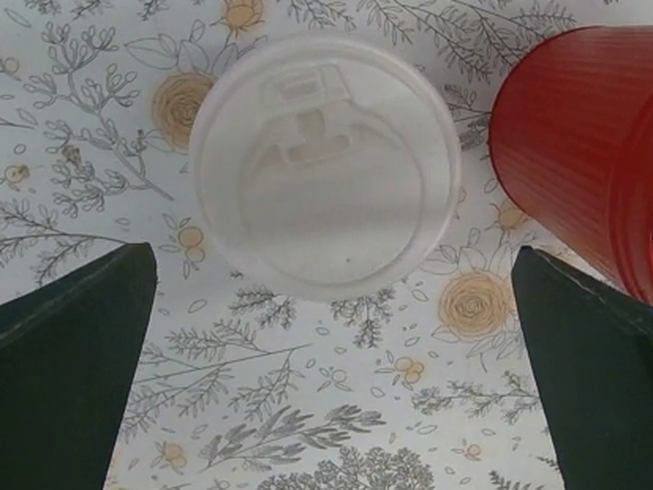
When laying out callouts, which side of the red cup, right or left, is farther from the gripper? right
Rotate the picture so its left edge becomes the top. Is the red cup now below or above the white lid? below
